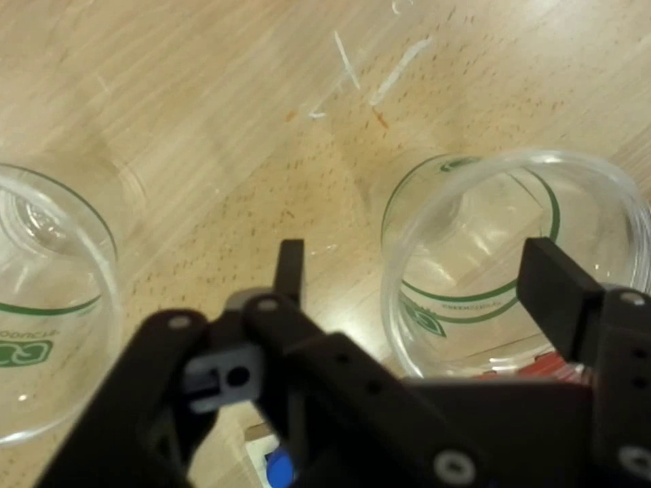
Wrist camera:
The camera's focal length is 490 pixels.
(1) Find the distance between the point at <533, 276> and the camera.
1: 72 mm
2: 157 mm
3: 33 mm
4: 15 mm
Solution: 2
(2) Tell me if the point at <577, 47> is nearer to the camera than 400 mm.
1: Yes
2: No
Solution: 1
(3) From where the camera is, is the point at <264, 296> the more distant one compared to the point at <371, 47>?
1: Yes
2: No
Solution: 2
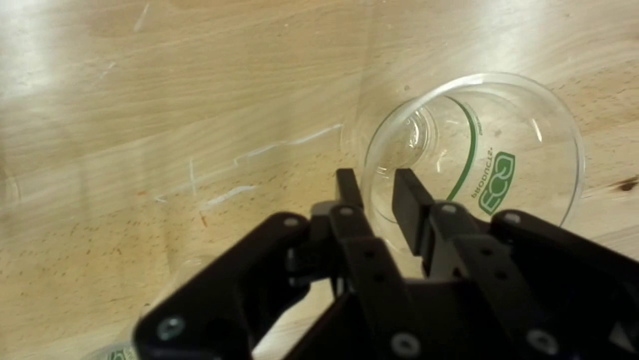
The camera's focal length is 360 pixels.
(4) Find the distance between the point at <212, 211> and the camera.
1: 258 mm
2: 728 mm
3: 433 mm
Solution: 1
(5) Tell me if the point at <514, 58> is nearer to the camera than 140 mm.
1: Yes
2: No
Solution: 2
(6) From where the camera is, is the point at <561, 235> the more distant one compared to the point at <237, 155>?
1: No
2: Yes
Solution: 1
